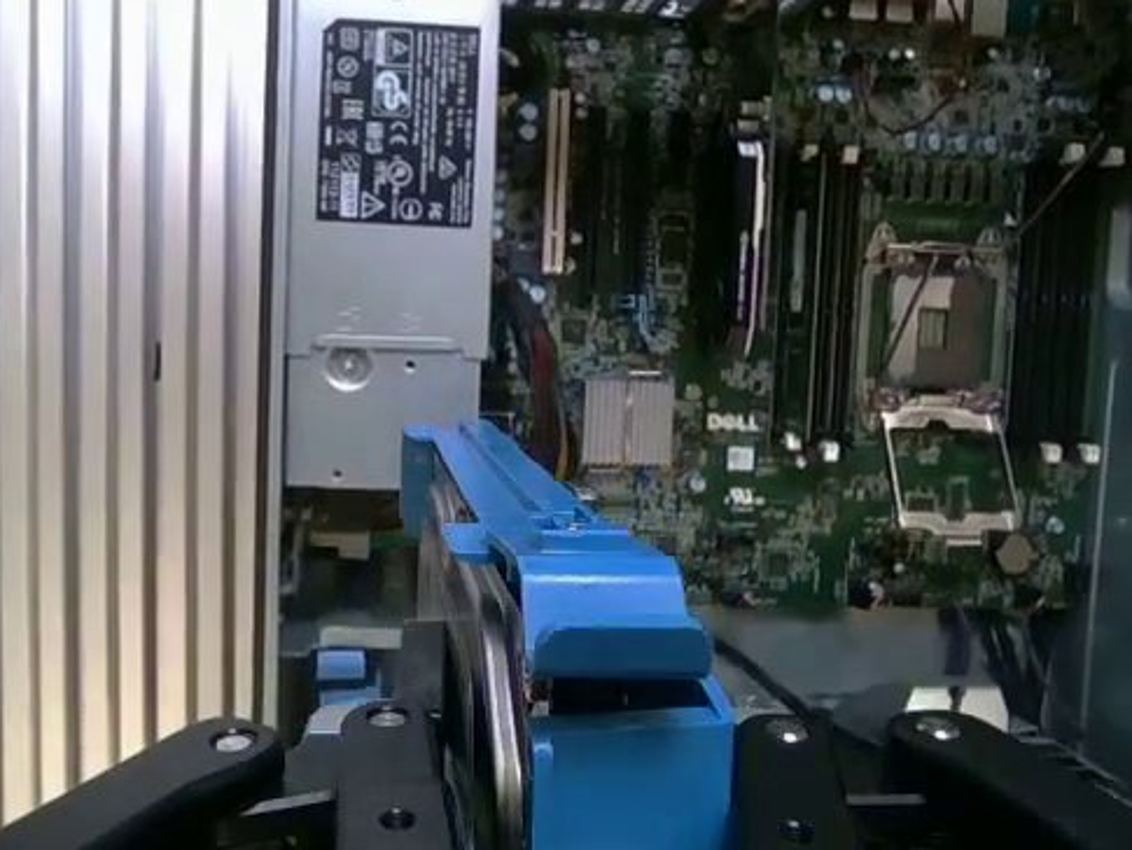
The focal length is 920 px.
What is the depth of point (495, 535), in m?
0.133
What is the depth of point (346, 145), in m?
0.291
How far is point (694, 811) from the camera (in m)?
0.096
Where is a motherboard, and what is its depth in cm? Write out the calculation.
Location: (801, 246)
Endpoints: (528, 296), (1095, 296)
Size in pixels = 1095 - 528 = 567 px
Real size ~ 28.9 cm
Depth = focal length * real size / size in pixels = 920 * 28.9 / 567 = 46.9 cm
